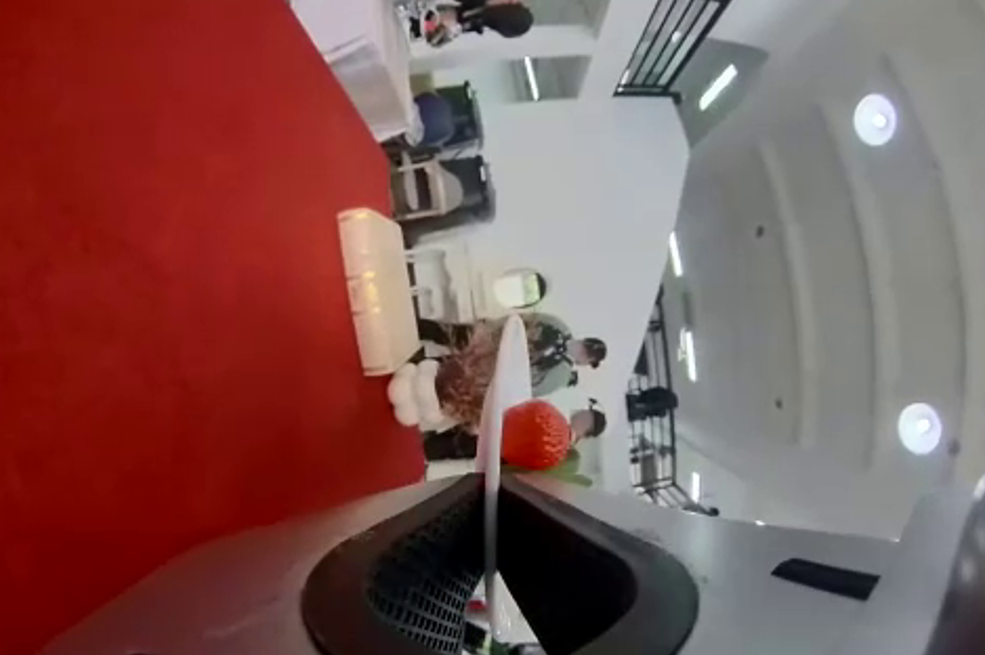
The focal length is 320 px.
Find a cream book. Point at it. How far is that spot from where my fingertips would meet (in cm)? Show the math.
Where the fingertips would meet: at (504, 466), depth ≈ 11.0 cm
Cream book: at (368, 290), depth ≈ 39.0 cm
Ahead = object depth − fingertip depth = 39.0 − 11.0 = 28.0 cm
Right of the fingertips ≈ -15.3 cm
Down from the fingertips ≈ -9.1 cm
Distance = √(ahead² + right² + down²) = √(28.0² + (-15.3)² + (-9.1)²) = 33.2 cm
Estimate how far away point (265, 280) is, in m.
0.235
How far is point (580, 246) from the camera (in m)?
3.298
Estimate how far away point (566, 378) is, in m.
2.225
